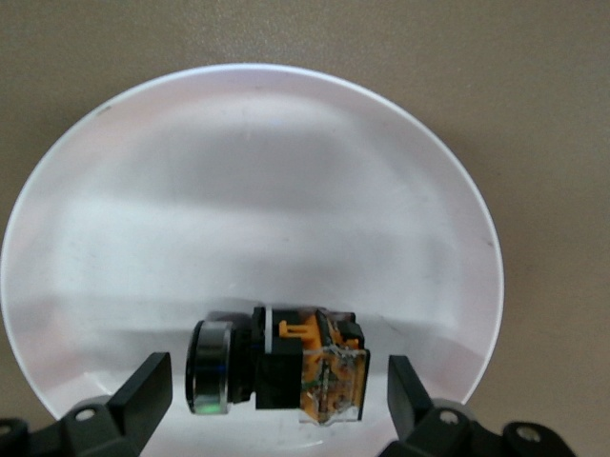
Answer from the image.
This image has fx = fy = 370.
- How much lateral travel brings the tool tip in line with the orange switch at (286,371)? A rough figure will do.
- 3 millimeters right.
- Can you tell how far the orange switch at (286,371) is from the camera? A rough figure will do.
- About 134 millimeters from the camera.
